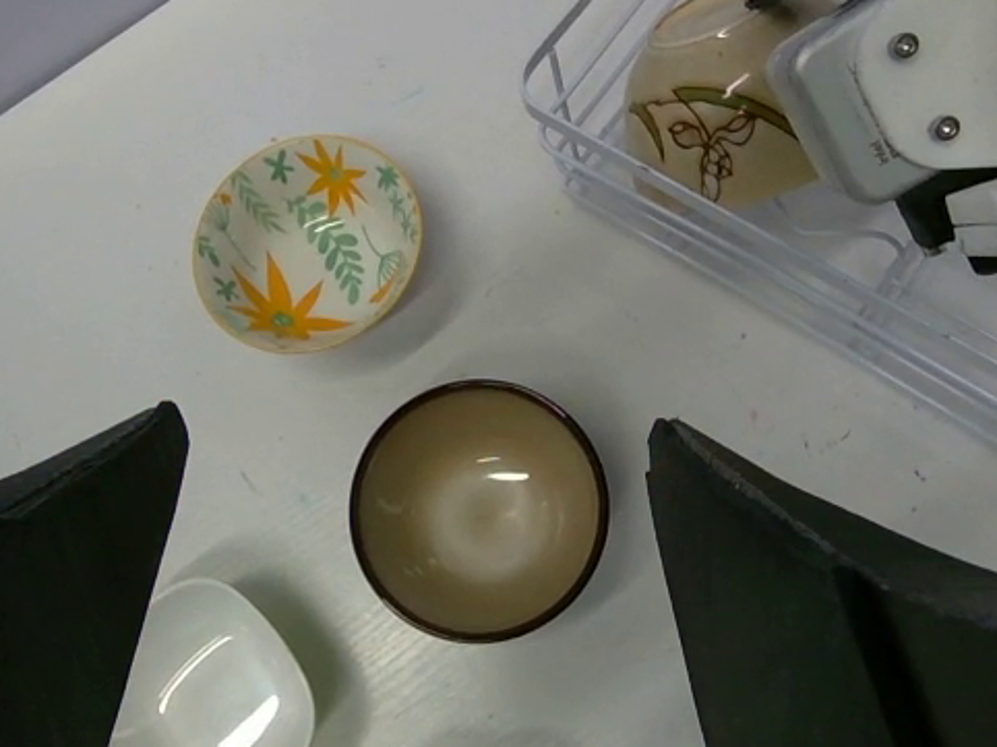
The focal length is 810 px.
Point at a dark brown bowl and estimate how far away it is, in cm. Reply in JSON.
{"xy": [480, 505], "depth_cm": 39.8}
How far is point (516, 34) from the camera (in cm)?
49.8
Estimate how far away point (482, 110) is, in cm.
48.3
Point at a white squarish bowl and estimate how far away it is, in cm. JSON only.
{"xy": [216, 706], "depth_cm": 38.9}
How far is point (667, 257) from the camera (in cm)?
43.5
